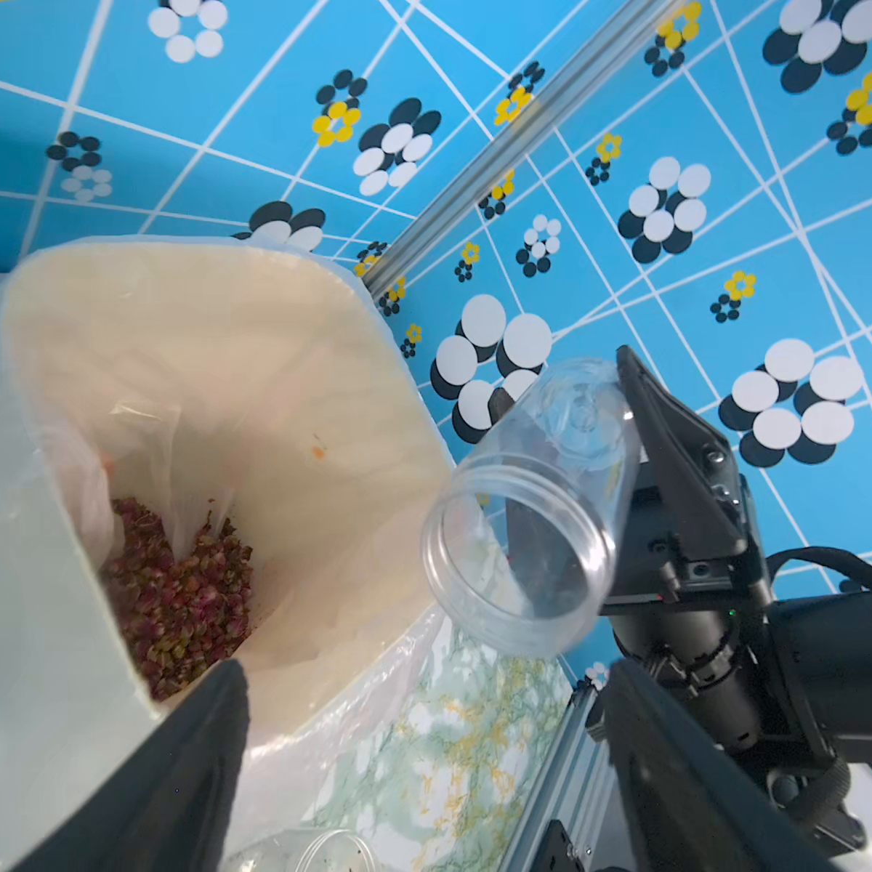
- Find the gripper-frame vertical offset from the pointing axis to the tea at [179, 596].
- down 193 millimetres
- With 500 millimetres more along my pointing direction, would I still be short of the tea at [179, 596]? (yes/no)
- no
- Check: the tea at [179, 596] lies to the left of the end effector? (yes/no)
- yes
